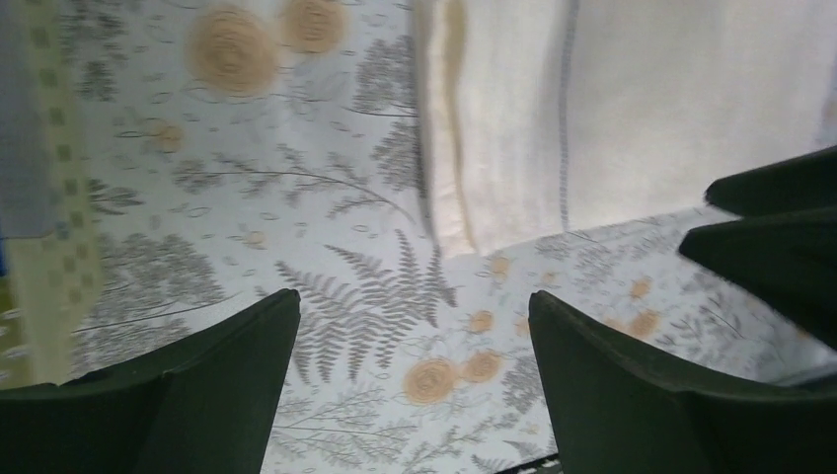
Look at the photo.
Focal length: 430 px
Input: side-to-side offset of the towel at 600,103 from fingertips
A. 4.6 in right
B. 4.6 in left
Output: A.
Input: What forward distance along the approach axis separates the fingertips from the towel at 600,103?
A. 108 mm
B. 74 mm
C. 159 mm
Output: C.
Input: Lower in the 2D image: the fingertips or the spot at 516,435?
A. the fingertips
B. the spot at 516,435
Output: B.
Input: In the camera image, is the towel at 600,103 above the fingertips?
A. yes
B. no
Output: A.
